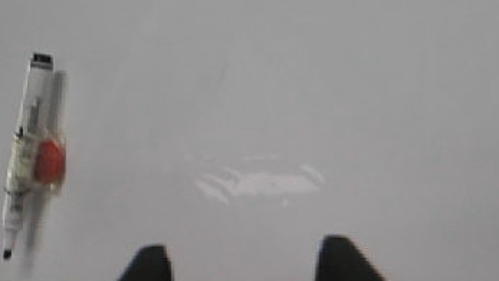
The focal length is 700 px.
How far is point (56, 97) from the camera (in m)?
0.476
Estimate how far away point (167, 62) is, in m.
0.422
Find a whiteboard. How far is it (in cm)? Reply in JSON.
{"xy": [380, 7], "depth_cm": 34.6}
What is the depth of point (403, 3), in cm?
33.9
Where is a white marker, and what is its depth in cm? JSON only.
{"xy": [32, 118], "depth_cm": 46.1}
